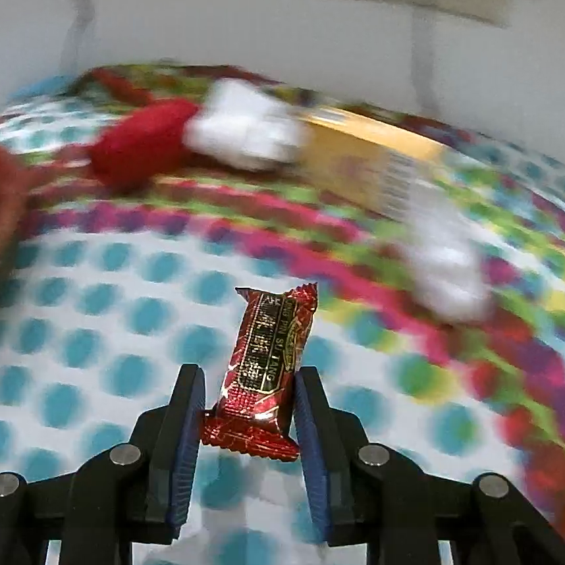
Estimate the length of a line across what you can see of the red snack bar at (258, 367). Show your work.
Real span: about 5.0 cm
Endpoints: (248, 454), (268, 292)
Span in the image = sqrt((268 - 248)^2 + (454 - 292)^2) = 163 px
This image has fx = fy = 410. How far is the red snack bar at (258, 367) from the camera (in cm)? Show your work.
Depth = focal length * real span / span in the image = 410 * 5.0 / 163 = 12.6 cm
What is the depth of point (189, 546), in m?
0.13
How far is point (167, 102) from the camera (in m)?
0.29
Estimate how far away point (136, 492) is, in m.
0.07
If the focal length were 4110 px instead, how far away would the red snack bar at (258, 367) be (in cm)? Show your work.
Depth = focal length * real span / span in the image = 4110 * 5.0 / 163 = 126.1 cm
